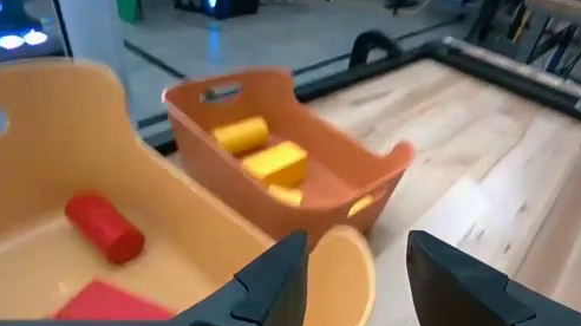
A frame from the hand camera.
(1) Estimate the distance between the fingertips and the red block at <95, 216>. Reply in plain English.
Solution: Straight-line range from the fingertips to the red block at <95, 216>: 24.1 centimetres.
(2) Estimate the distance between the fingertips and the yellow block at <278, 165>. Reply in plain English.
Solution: Straight-line range from the fingertips to the yellow block at <278, 165>: 24.9 centimetres.
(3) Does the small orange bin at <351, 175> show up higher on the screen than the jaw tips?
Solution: Yes.
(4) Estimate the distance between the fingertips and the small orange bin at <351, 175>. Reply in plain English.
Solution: Straight-line range from the fingertips to the small orange bin at <351, 175>: 27.4 centimetres.
